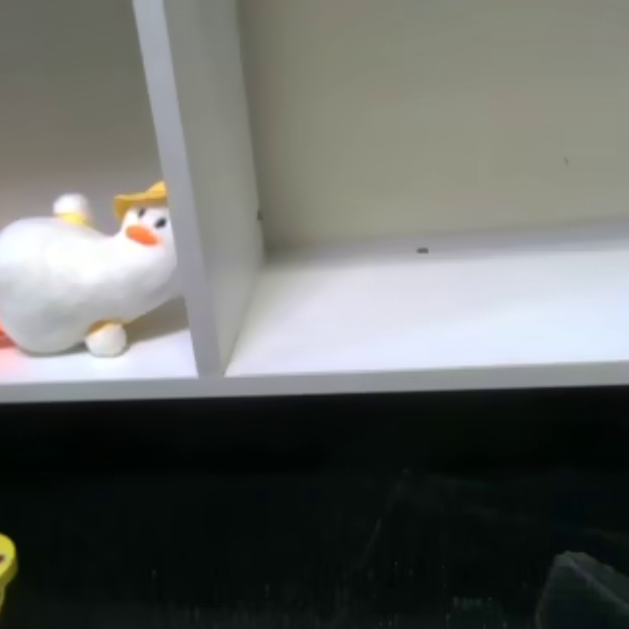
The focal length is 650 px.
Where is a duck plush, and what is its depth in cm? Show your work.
Position in the image: (79, 282)
Endpoints: (33, 218), (51, 352)
Size in the image = √((51 - 33)² + (352 - 218)²) = 135 px
Real size ≈ 7.6 cm
Distance from the camera = focal length × real size / size in the image = 650 × 7.6 / 135 = 36.6 cm
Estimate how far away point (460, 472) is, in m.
0.367
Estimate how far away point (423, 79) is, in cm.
42.4
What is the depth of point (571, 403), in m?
0.405
